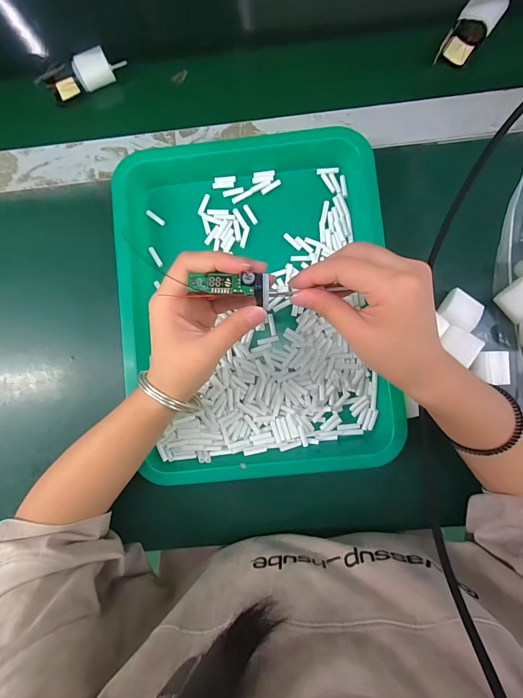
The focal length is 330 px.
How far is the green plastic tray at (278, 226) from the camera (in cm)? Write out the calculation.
Opposite edges: (242, 138), (280, 476)
Real size ≈ 34.2 cm
Size in the image = √((280 − 242)² + (476 − 138)²) = 340 px
Depth = focal length × real size ÷ size in the image = 330 × 34.2 ÷ 340 = 33.2 cm
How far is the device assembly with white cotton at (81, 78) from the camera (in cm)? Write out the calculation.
Opposite edges: (50, 91), (125, 60)
Real size ≈ 9.2 cm
Size in the image = √((125 − 50)² + (91 − 60)²) = 81 px
Depth = focal length × real size ÷ size in the image = 330 × 9.2 ÷ 81 = 37.5 cm
